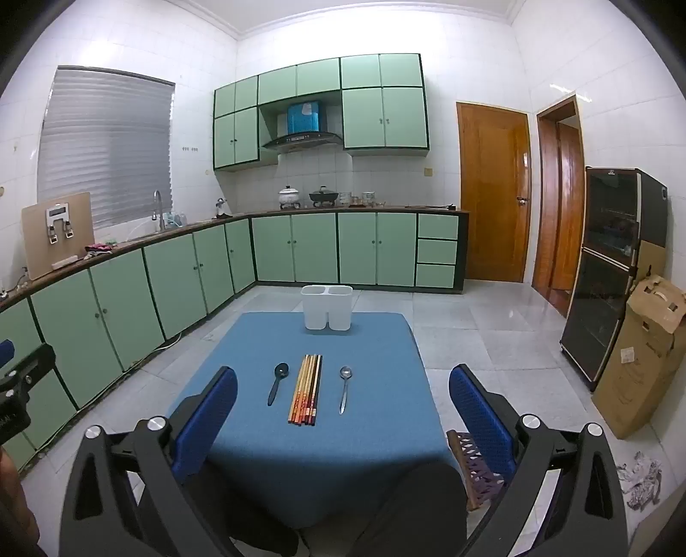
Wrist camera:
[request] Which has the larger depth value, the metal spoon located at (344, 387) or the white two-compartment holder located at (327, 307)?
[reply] The white two-compartment holder.
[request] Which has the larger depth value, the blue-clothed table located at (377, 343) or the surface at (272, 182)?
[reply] The surface at (272, 182).
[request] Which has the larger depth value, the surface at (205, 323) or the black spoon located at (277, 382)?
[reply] The surface at (205, 323).
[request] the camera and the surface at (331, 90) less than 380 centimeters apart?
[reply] Yep.
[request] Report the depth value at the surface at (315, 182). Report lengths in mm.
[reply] 2829 millimeters.
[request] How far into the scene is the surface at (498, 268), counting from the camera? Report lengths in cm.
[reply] 269.6 centimeters.
